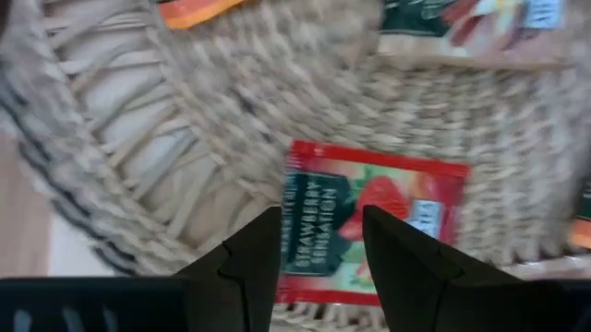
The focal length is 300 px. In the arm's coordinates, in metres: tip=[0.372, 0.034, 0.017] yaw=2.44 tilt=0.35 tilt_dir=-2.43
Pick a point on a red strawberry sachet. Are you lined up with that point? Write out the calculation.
Red strawberry sachet: at (343, 179)
Going straight down, the gripper lands at: (320, 216)
Error right in the image: about 0.011 m
Error up in the image: about 0.015 m
Image right, in the arm's axes = (cos(yaw), sin(yaw)) = (cos(2.44), sin(2.44)) = (-0.764, 0.645)
Image up, in the arm's axes = (-sin(yaw), cos(yaw)) = (-0.645, -0.764)
Move = error right * image right + error up * image up = 0.011 * (-0.764, 0.645) + 0.015 * (-0.645, -0.764) = (-0.018, -0.004) m
Target = tip + move = (0.372, 0.034) + (-0.018, -0.004) = (0.354, 0.030) m
Length of the move = sqrt((-0.018)^2 + (-0.004)^2) = 0.018 m
Lined up (within 0.02 m)? 0.018 < 0.02, so yes
